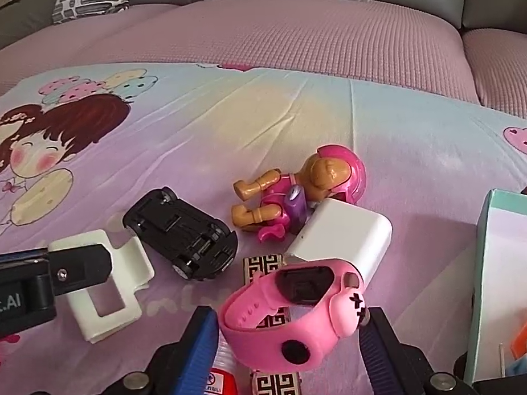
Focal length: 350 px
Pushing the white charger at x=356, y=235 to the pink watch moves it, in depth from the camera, closer
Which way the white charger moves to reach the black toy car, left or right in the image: left.
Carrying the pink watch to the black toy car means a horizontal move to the left in the frame.
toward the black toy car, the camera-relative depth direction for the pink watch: farther
